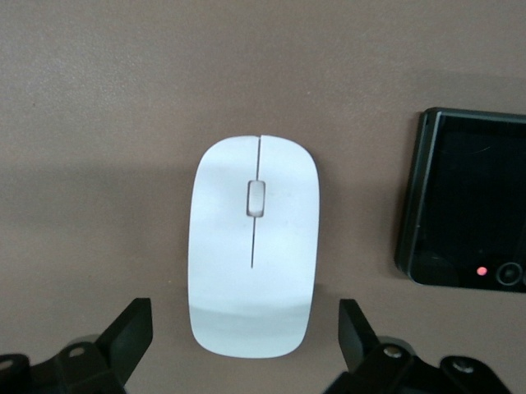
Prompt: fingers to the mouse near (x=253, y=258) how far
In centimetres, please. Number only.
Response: 4.7

